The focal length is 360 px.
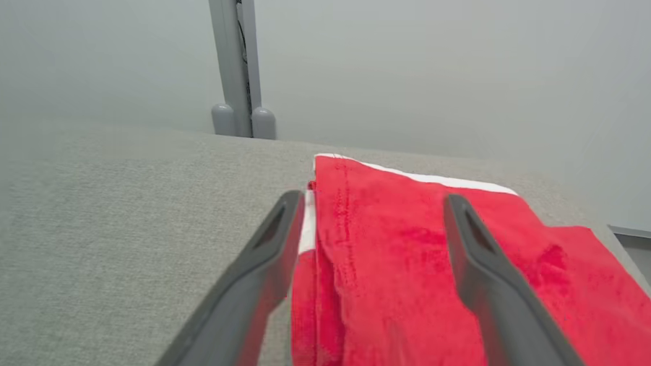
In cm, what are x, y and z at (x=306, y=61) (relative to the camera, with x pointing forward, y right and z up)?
(58.2, -2.9, 19.9)

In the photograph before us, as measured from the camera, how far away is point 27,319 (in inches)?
8.08

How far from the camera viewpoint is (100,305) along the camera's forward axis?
8.44 inches

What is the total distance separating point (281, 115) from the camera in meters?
0.654

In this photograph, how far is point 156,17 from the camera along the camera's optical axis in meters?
0.561

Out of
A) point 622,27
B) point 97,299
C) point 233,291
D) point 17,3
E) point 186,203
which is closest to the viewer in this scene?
point 233,291

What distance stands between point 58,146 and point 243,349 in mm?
346

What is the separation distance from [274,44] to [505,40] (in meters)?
0.361

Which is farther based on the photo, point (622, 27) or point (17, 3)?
point (17, 3)

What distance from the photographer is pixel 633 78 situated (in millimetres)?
516

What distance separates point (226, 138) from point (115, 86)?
39.9 cm

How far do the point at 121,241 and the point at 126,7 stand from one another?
456 mm

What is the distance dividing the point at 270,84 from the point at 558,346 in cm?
60.8

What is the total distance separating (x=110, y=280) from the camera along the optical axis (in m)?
0.227

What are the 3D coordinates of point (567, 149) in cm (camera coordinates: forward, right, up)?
(61.9, 46.4, 6.7)

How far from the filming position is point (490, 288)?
69 mm

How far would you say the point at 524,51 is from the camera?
520 millimetres

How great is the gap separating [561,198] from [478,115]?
29.2 cm

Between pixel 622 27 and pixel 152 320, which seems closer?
pixel 152 320

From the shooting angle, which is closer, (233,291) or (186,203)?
(233,291)

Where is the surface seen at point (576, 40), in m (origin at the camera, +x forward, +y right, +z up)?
(0.496, 0.389, 0.225)

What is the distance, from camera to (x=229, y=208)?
281 millimetres

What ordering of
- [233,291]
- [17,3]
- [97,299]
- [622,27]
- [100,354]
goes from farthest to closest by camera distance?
1. [17,3]
2. [622,27]
3. [97,299]
4. [100,354]
5. [233,291]
